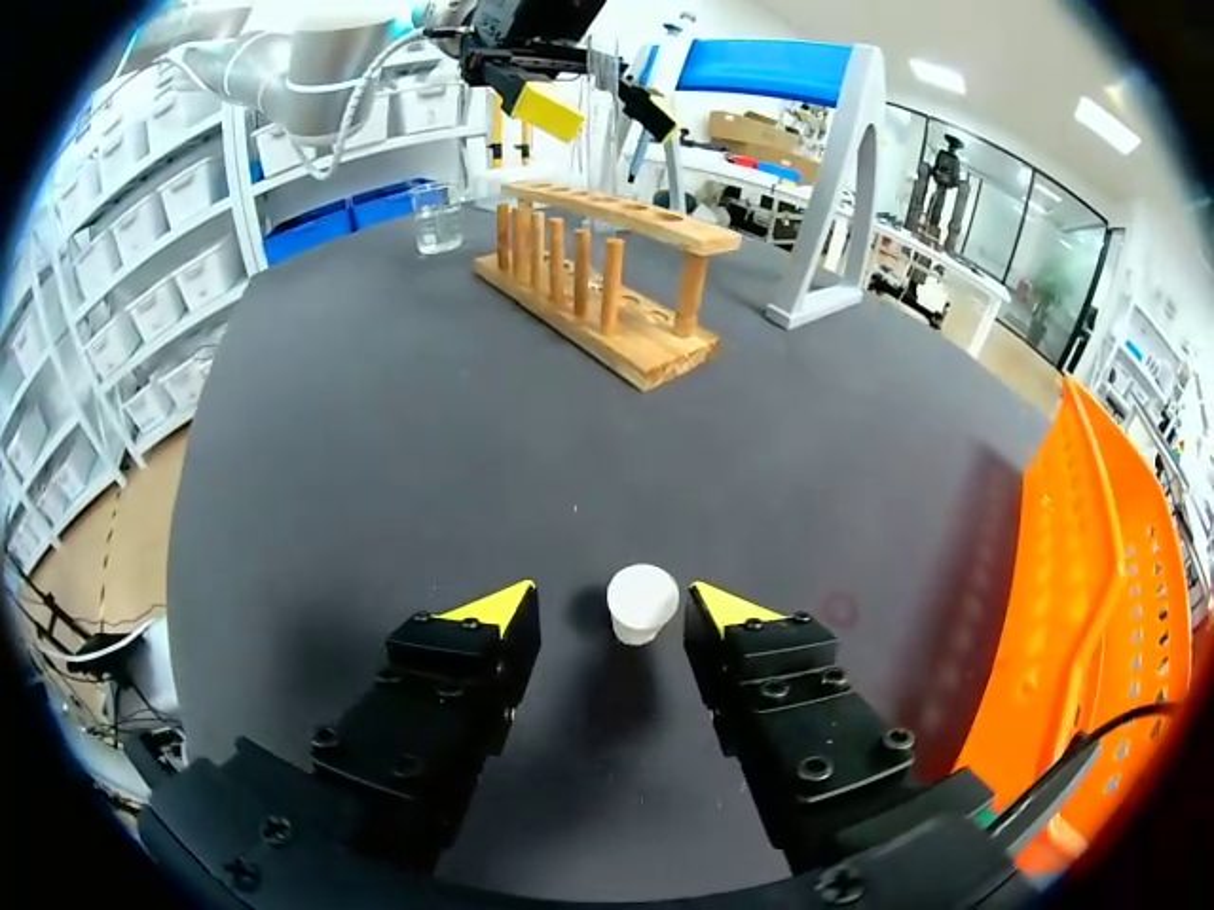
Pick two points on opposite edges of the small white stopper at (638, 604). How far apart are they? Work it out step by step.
Physical size: about 2.1 cm
Endpoints: (607, 604), (678, 604)
Size in pixels = 678 - 607 = 71 px
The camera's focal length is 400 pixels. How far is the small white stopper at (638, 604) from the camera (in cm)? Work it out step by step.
Depth = focal length * physical size / size in pixels = 400 * 2.1 / 71 = 11.8 cm
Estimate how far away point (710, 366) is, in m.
0.25
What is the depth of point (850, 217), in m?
1.32
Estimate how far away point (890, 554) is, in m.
0.15
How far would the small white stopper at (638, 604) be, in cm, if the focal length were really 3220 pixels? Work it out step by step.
Depth = focal length * physical size / size in pixels = 3220 * 2.1 / 71 = 95.2 cm
